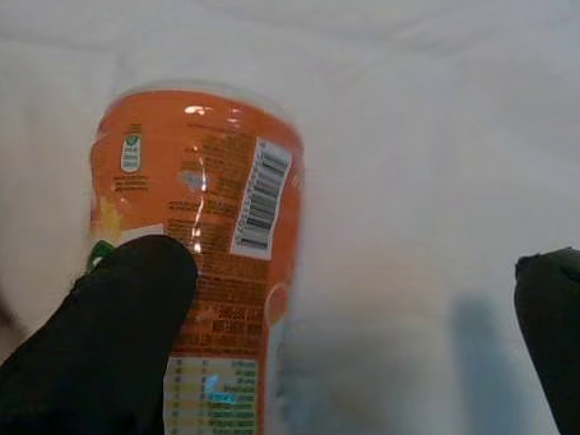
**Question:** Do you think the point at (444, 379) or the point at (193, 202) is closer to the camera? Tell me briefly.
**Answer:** The nearer one is the point at (193, 202).

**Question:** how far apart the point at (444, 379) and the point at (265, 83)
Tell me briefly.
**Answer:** They're about 10.8cm apart.

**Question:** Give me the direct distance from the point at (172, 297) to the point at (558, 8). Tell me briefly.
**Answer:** 15.2cm or so.

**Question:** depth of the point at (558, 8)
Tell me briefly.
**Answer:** The point at (558, 8) sits about 16.5cm away.

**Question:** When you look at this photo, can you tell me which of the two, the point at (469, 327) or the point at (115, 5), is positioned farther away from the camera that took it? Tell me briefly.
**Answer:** Looks like the point at (115, 5).

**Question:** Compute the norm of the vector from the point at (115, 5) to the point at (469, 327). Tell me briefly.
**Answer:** Estimated: 16.6cm.

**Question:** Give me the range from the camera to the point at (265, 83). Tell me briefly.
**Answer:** Its depth is about 17.6cm.

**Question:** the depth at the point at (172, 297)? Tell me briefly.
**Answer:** The camera is 9.0cm from the point at (172, 297).

